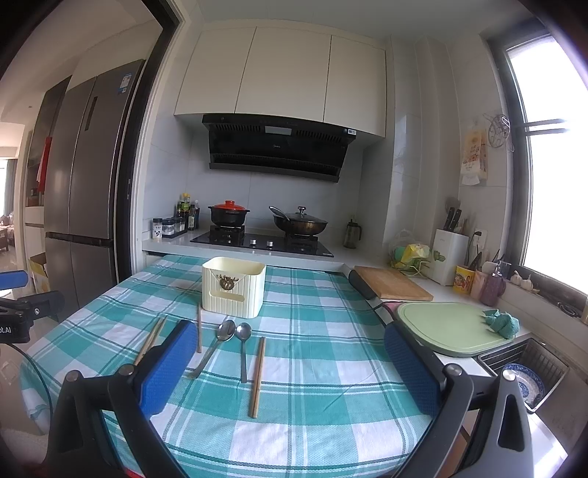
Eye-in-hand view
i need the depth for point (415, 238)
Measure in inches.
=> around 42.3 inches
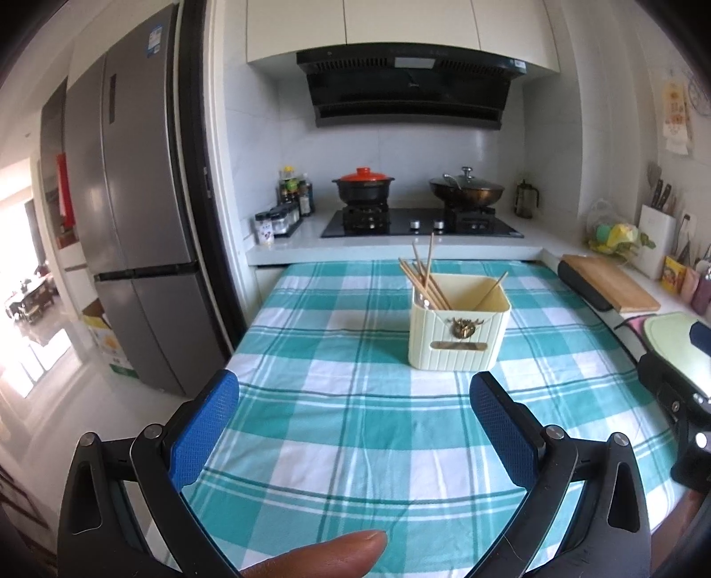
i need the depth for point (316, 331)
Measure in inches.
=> around 22.6 inches
